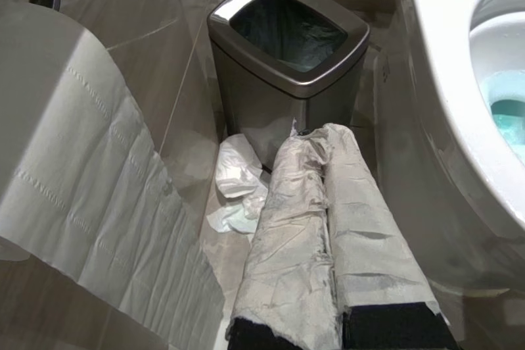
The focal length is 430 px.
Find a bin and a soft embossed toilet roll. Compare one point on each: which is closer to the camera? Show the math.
Bin: pixel (288, 38), depth ≈ 76.8 cm
Soft embossed toilet roll: pixel (22, 160), depth ≈ 16.4 cm
Comparison: 16.4 < 76.8
Answer: soft embossed toilet roll
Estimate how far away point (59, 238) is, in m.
0.190
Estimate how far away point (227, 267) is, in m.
0.779
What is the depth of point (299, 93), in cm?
60.7
